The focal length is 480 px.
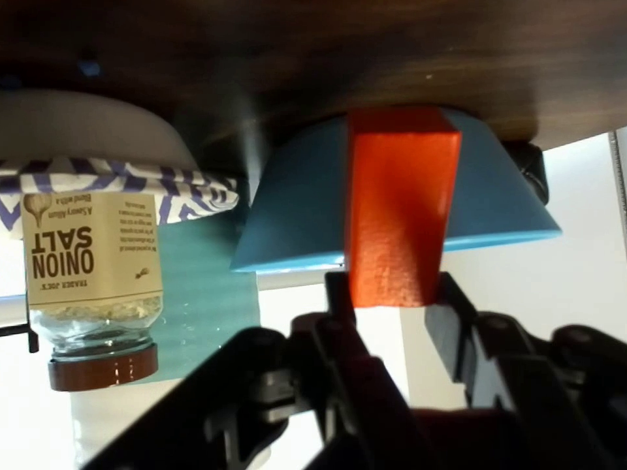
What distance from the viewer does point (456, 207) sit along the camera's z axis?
20.1cm

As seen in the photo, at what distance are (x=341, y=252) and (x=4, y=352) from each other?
731mm

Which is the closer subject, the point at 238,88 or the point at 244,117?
the point at 238,88

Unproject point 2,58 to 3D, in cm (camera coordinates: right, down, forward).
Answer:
(-9.2, -5.2, 14.0)

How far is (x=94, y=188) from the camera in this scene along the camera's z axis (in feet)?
0.455

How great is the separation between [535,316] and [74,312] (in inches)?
52.81

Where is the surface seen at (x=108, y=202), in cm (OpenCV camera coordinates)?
(-8.3, -1.3, 19.1)

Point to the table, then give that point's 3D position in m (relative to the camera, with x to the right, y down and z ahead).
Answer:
(274, 46), at (-0.012, -0.059, 0.150)

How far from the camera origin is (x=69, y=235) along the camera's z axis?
0.189 metres

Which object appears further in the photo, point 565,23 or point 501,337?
point 565,23

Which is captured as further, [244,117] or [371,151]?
[244,117]

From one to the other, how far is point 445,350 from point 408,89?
0.109 m

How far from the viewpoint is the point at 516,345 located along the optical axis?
11.7cm

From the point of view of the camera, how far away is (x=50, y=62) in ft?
0.478

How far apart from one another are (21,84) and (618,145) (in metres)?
1.275

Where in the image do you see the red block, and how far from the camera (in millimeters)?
(402, 215), 146 millimeters

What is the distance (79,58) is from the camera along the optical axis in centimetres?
14.5

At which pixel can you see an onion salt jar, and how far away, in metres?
(95,260), 0.187 metres

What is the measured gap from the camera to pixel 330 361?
107 mm

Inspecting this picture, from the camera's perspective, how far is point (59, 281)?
19.0 centimetres
